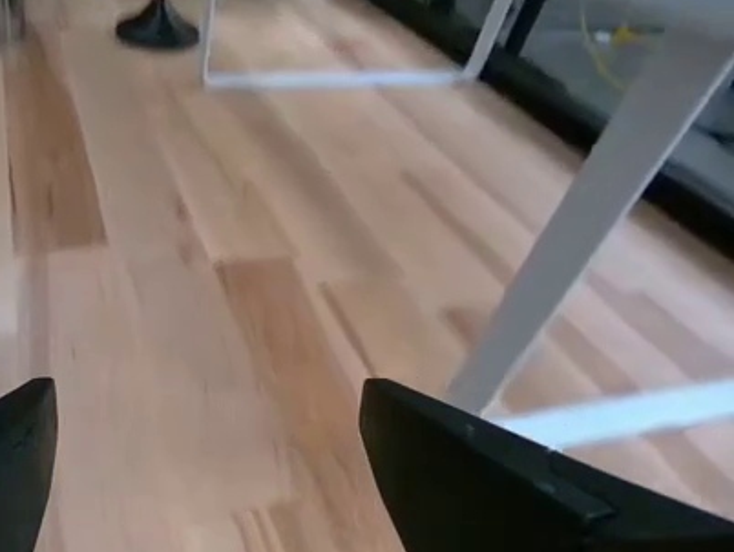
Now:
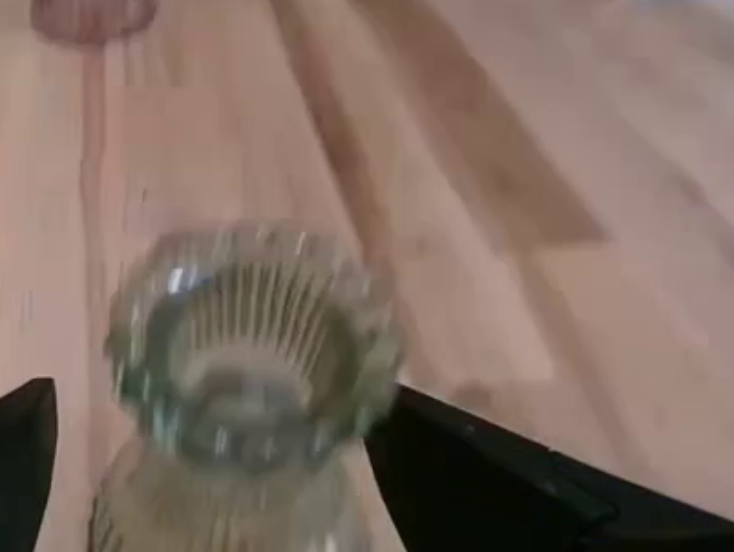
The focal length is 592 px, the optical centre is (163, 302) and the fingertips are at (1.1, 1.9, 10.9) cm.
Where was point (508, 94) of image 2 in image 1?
[88, 149]
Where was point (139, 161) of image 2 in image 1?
out of view
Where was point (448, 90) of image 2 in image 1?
[45, 144]
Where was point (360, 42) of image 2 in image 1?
out of view
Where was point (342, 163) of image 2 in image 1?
out of view
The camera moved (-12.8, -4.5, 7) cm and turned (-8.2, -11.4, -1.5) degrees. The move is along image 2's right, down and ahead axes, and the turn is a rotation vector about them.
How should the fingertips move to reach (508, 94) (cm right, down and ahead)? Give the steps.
Match in image 1: (88, 149)
Lens distortion: small
With the camera's turn undone = (88, 149) rotated by (8.2, 11.4, 1.5) degrees = (211, 55)
Shift in x = 211 - 508 = -297 px
Pixels from centre = 211 - 163 = 48 px
Depth = (focal length * move right - pixels from centre * move ahead) / shift = (592 * (-12.8) - 48 * 7) / (-297) = (-7577.6 - 336) / (-297) = -7913.6 / (-297) = 26.6 cm
Right of the camera ~ 15.6 cm
Down from the camera ~ -9.5 cm
Offset = (right, down, depth) - fingertips = (15.6, -9.5, 26.6) - (1.1, 1.9, 10.9) = (14.5, -11.4, 15.7) cm
Between the fingers? no
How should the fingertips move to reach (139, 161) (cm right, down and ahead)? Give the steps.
Match in image 1: out of view, so can't triangulate
Estimated depth ~ 24.4 cm
Right of the camera = (x - centre x) * depth / focal length = (139 - 163) * 24.4 / 592 = -1.0 cm
Down from the camera = (y - centre y) * depth / focal length = (161 - 302) * 24.4 / 592 = -5.8 cm
Offset = (right, down, depth) - fingertips = (-1.0, -5.8, 24.4) - (1.1, 1.9, 10.9) = (-2.1, -7.7, 13.5) cm
Between the fingers? no
